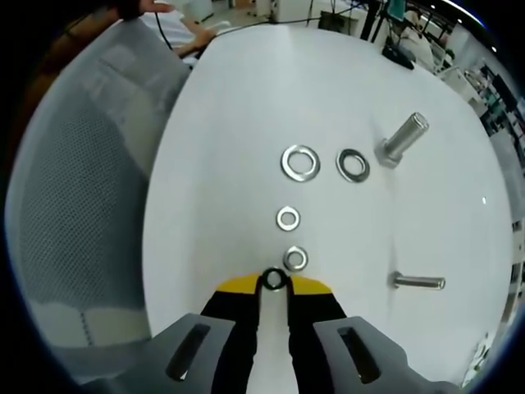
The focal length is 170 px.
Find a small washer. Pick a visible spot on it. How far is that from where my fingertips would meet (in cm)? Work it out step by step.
Where the fingertips would meet: pixel (274, 280), depth ≈ 12.5 cm
Small washer: pixel (294, 250), depth ≈ 12.8 cm
Forward = object depth - fingertip depth = 12.8 - 12.5 = 0.3 cm
Right of the fingertips ≈ 1.5 cm
Down from the fingertips ≈ -2.4 cm
Total distance = sqrt(forward^2 + right^2 + down^2) = sqrt(0.3^2 + 1.5^2 + (-2.4)^2) = 2.8 cm
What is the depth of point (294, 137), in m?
0.157
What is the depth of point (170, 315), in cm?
11.0
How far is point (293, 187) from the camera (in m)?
0.142
